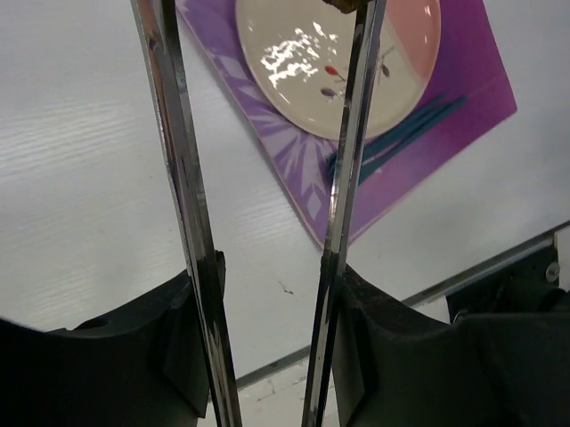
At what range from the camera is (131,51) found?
0.875ft

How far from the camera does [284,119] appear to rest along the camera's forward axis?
0.312m

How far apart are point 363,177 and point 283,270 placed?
12.6cm

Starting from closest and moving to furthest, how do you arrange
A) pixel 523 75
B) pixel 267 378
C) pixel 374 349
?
pixel 374 349, pixel 267 378, pixel 523 75

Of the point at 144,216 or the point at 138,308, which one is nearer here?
the point at 138,308

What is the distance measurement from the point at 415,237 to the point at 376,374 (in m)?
0.364

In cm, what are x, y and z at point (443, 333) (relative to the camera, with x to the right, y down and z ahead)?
(1.8, 1.3, 4.1)

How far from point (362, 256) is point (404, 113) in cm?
15.5

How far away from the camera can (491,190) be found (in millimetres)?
432

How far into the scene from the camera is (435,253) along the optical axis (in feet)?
1.373

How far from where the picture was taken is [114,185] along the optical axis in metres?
0.281

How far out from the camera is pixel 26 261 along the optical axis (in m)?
0.270

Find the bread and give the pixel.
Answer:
(343, 4)

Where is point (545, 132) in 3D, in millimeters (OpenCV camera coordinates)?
(334, -111, 446)

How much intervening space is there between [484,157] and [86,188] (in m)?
0.424

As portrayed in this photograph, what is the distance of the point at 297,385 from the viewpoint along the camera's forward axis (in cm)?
38.2

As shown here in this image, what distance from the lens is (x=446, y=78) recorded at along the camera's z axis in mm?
368
